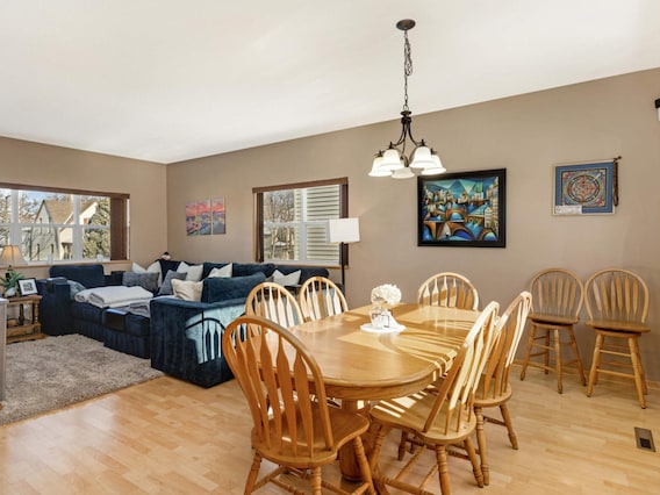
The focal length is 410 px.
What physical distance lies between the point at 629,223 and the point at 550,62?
1.47m

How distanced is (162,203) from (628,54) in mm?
6629

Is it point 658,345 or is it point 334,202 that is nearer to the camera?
point 658,345

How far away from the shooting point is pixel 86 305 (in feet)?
16.5

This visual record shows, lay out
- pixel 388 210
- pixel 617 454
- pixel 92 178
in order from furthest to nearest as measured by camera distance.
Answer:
pixel 92 178, pixel 388 210, pixel 617 454

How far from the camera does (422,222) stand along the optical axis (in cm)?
445

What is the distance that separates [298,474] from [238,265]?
394cm

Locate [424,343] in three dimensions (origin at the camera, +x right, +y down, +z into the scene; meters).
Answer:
(0.48, 0.49, 2.09)

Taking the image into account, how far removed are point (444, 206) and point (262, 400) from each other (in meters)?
3.23

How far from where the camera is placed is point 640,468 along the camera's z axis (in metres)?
2.20

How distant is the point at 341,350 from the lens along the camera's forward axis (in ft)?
6.49

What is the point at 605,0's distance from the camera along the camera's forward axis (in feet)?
7.71

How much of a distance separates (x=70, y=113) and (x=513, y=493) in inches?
201

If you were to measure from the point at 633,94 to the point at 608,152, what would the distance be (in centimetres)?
48

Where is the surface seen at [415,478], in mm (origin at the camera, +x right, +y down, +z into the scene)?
(444, 1198, 2147)

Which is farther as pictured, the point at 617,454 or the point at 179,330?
the point at 179,330

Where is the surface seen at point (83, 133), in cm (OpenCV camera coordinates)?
(-308, -143, 522)

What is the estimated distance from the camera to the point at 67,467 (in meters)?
2.28

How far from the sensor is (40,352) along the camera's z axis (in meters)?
4.40

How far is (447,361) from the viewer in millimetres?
1864

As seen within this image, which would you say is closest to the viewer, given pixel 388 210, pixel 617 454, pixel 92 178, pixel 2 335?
pixel 617 454

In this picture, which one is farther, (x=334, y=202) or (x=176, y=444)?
(x=334, y=202)

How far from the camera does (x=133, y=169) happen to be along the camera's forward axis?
677 centimetres
